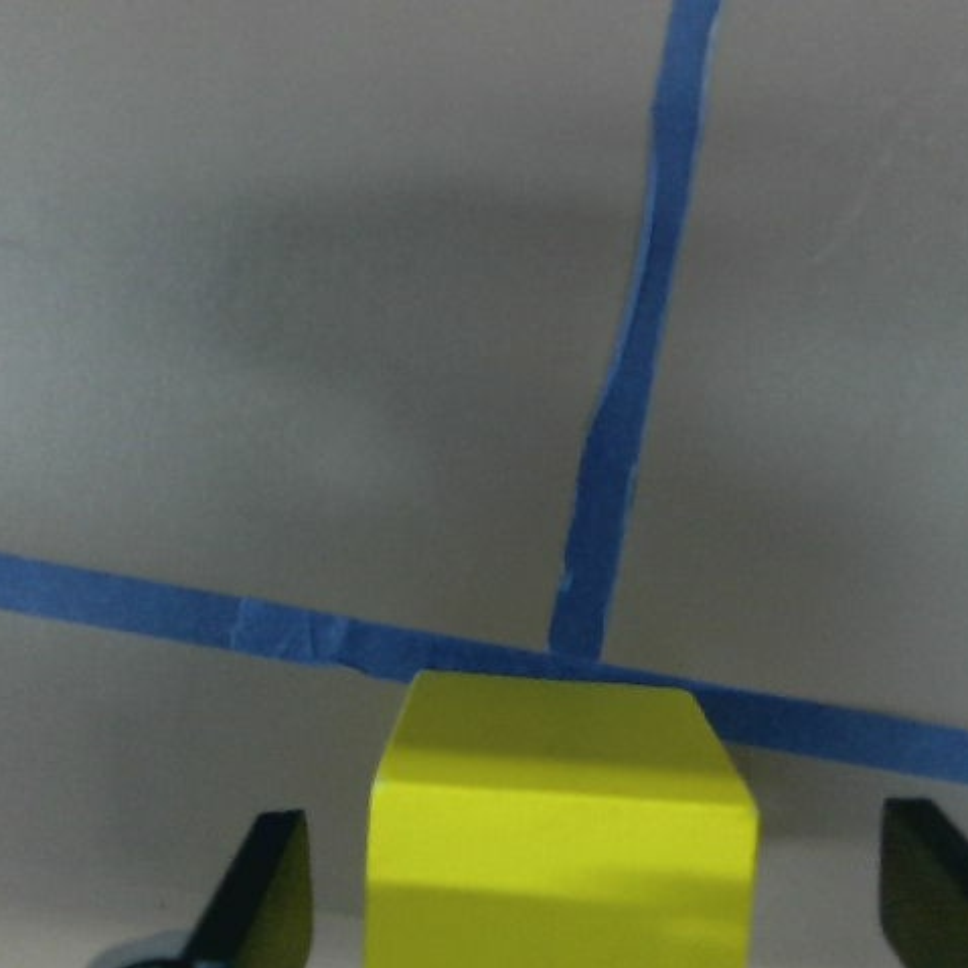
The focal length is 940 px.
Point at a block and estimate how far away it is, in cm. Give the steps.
Location: (566, 825)
Opposite edges: (370, 821), (757, 830)
Size in the image = sqrt((757 - 370)^2 + (830 - 821)^2) = 387 px
Physical size ≈ 5.1 cm
Depth = focal length * physical size / size in the image = 940 * 5.1 / 387 = 12.4 cm
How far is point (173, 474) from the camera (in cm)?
16.8
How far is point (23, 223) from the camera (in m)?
0.164
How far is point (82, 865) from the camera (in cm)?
17.4
